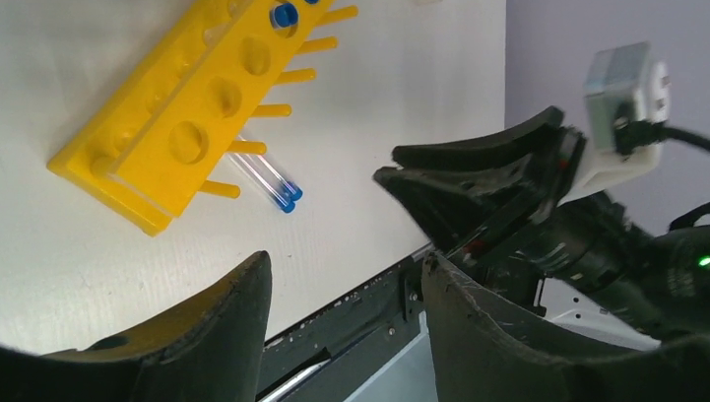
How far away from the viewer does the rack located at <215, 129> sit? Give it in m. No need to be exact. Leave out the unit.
0.22

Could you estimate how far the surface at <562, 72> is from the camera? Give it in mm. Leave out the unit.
724

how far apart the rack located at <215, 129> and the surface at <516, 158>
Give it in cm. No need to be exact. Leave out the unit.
18

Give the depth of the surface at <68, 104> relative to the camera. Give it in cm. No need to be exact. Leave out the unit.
25

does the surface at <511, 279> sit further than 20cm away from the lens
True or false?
true

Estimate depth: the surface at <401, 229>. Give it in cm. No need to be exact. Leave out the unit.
54

